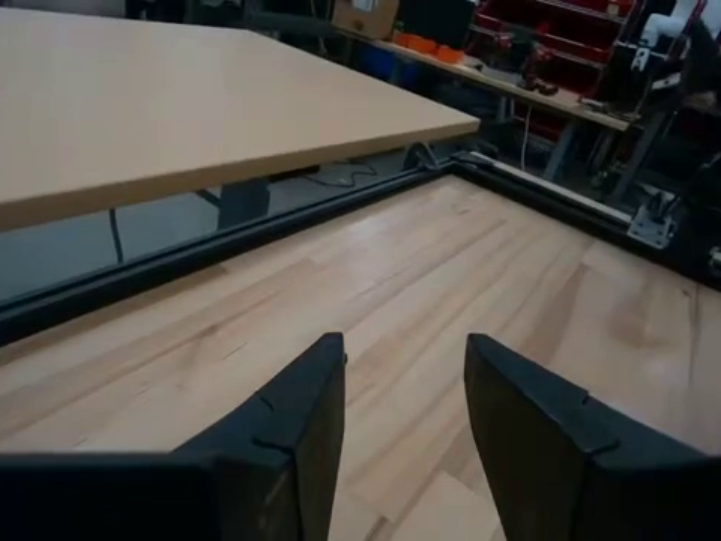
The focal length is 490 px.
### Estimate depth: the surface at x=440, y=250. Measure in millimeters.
Roughly 556 millimeters.

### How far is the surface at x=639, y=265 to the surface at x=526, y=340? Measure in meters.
Roughly 0.325 meters.

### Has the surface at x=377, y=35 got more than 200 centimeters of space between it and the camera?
Yep.

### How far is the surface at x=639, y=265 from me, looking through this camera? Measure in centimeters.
Roughly 65.3 centimeters.

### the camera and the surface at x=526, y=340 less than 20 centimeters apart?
Nope.

